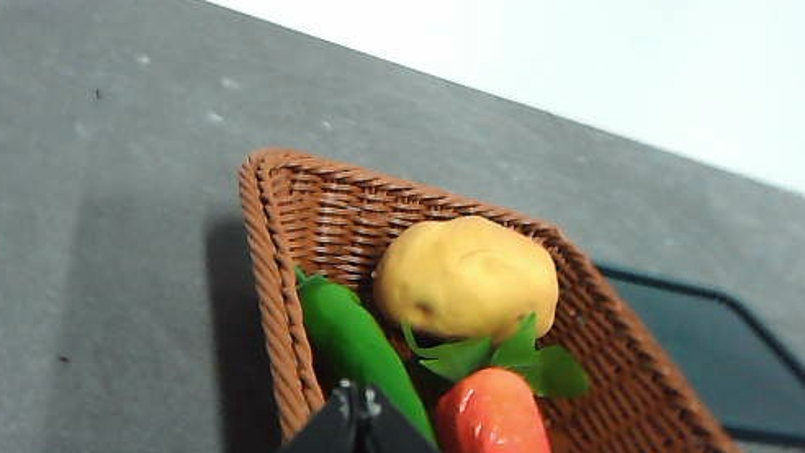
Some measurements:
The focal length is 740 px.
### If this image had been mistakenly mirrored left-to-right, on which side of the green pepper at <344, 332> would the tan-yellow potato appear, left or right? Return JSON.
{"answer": "left"}

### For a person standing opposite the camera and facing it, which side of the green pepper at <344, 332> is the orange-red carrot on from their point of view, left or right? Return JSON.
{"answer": "left"}

